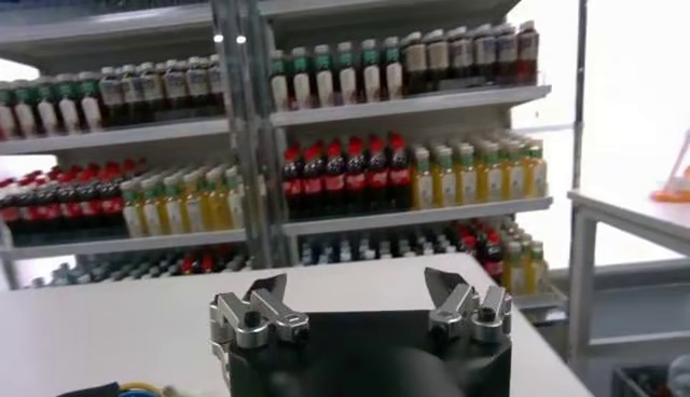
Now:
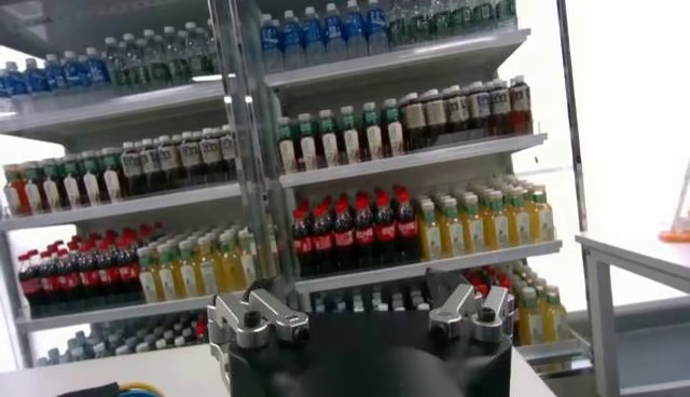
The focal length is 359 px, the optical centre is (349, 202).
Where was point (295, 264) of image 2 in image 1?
[284, 206]
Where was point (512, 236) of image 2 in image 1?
[504, 190]
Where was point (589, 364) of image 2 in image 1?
[564, 316]
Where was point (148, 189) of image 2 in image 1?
[130, 120]
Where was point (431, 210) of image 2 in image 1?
[425, 159]
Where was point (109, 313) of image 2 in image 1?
[93, 246]
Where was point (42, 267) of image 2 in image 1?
[20, 195]
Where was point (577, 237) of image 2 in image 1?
[569, 194]
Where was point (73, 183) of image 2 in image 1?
[49, 109]
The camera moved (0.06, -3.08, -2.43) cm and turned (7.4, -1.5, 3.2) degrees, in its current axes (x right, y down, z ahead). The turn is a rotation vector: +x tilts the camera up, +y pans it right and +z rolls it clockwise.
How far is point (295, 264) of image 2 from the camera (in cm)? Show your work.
Match in image 1: (284, 206)
Lens distortion: small
Corrected for the turn = (284, 206) rotated by (-7.4, 1.5, -3.2) degrees = (295, 256)
Disparity in y = 256 − 264 = -8 px, too small to triangulate
Depth ≈ 122.1 cm
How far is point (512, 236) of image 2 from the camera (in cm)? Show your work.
Match in image 1: (504, 190)
Lens distortion: small
Corrected for the turn = (504, 190) rotated by (-7.4, 1.5, -3.2) degrees = (516, 228)
Disparity in y = 228 − 236 = -8 px, too small to triangulate
Depth ≈ 116.1 cm
